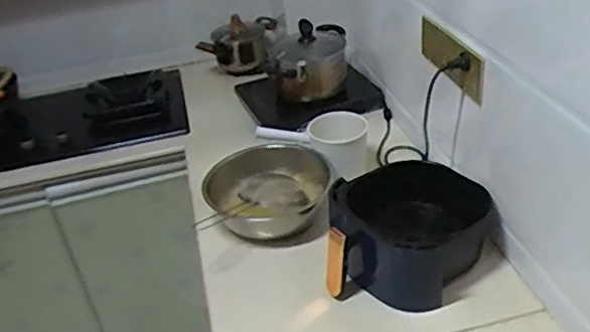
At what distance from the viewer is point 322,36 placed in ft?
5.599

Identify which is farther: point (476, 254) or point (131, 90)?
point (131, 90)

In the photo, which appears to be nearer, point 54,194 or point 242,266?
point 242,266

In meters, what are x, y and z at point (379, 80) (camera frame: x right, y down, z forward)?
(0.262, -0.265, 1.856)

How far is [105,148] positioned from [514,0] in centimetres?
116.3

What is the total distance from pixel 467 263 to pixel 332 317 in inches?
10.77

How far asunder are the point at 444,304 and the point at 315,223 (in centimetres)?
32.1

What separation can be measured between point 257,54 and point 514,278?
1314mm

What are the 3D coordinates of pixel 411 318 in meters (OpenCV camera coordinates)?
(0.209, 0.274, 1.071)

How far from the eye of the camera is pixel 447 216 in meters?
1.226

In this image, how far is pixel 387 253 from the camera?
1082mm

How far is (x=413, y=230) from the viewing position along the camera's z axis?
4.059 feet

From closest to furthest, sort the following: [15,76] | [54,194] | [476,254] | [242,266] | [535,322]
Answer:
1. [535,322]
2. [476,254]
3. [242,266]
4. [54,194]
5. [15,76]

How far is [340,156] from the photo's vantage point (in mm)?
1420

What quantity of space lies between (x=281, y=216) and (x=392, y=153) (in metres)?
0.449

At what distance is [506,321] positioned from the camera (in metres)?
1.030

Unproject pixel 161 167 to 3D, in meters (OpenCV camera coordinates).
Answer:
(-0.395, 0.004, 1.766)

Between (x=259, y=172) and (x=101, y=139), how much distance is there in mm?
582

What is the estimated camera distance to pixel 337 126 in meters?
1.418

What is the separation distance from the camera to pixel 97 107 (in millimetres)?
1865

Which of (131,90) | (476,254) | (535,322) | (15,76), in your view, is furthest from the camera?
(15,76)

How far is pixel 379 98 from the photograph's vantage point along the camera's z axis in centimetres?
171.4

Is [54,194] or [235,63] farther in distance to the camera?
[235,63]
